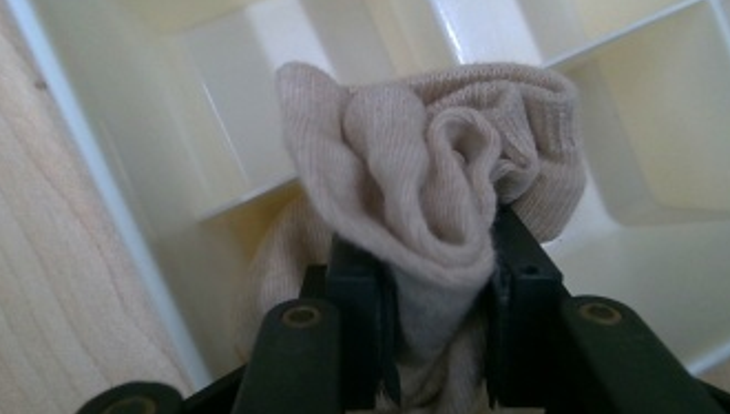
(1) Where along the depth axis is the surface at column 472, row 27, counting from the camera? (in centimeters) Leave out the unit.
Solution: 15.2
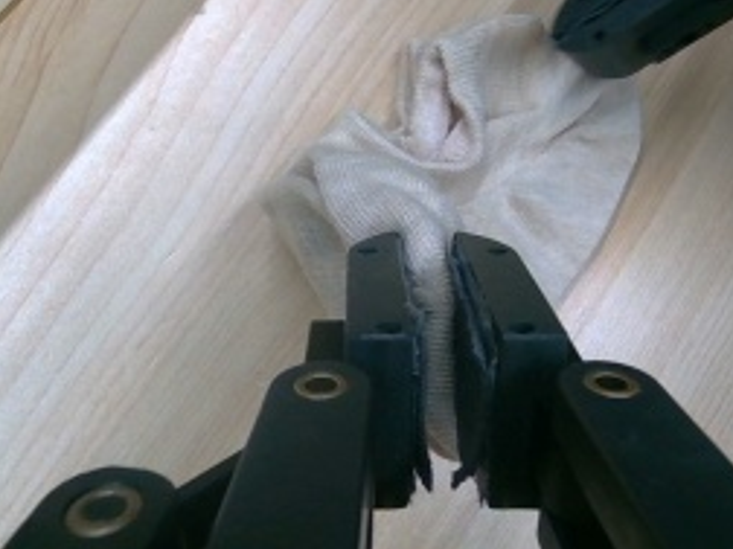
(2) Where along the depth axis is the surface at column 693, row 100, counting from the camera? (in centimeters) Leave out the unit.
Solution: 20.8
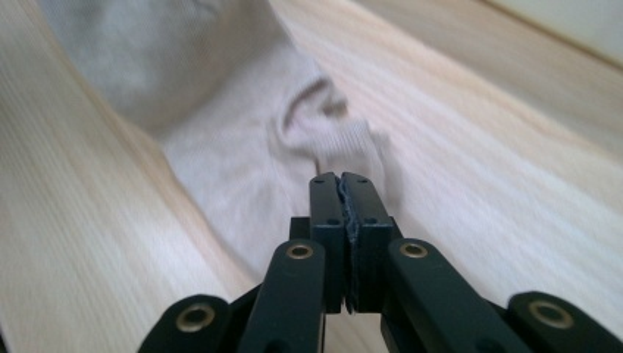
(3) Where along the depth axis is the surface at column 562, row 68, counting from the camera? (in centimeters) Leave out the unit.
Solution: 15.1
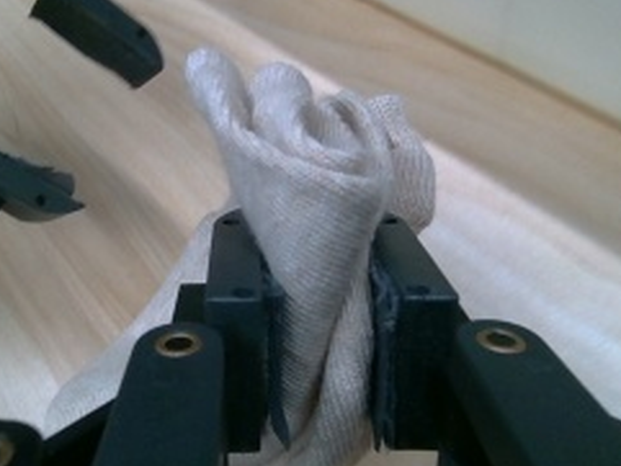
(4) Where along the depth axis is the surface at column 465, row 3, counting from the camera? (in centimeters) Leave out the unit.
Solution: 19.8
